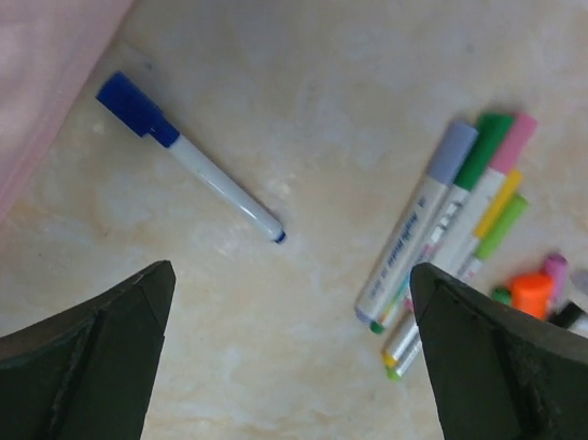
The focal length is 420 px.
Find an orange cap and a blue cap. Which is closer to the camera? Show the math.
Orange cap: pixel (532, 288), depth ≈ 26.1 cm
Blue cap: pixel (120, 95), depth ≈ 15.8 cm
Comparison: 15.8 < 26.1
Closer: blue cap
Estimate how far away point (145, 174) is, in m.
0.19
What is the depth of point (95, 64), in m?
0.16
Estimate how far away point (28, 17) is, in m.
0.15
